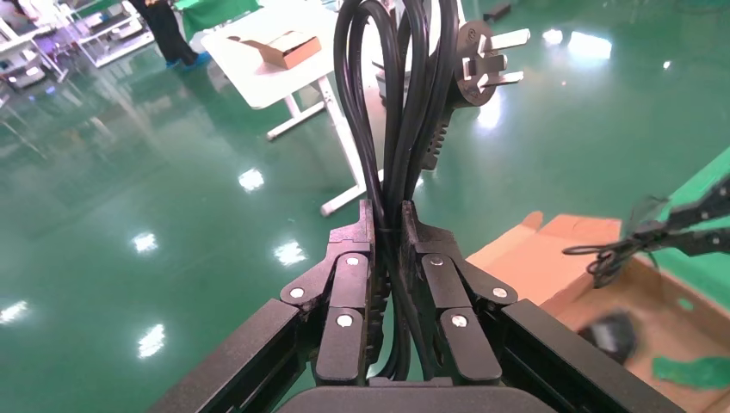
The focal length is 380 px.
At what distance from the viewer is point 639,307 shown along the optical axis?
0.537m

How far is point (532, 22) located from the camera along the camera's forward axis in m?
2.242

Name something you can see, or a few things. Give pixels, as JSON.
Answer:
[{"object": "looped power cord", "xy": [396, 121]}]

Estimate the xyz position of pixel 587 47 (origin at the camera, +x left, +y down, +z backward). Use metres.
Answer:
(-1.159, -0.855, -1.939)

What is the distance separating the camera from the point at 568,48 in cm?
198.2

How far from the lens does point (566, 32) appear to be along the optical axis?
208.7cm

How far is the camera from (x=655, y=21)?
6.343 feet

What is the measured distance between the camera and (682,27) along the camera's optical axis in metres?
1.851

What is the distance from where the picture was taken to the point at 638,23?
1962 mm

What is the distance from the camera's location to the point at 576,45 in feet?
6.509
